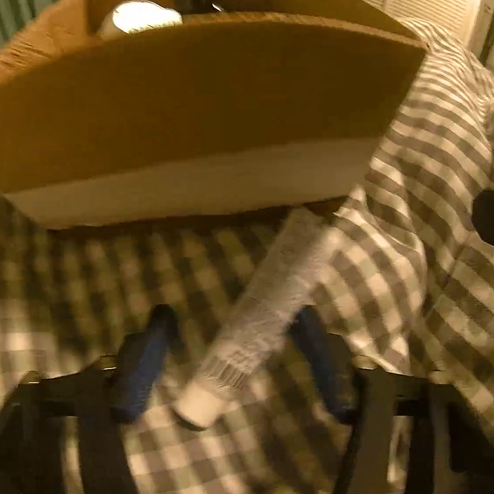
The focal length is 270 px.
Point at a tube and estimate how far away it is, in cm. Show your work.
Position in the image: (271, 306)
Edge pixels: (235, 306), (284, 337)
Size in pixels = √((284 − 235)² + (337 − 306)²) = 58 px
Real size ≈ 2.5 cm
Depth = focal length × real size ÷ size in pixels = 270 × 2.5 ÷ 58 = 11.6 cm
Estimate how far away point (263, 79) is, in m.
0.061
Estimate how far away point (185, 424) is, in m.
0.094
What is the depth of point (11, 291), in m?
0.100
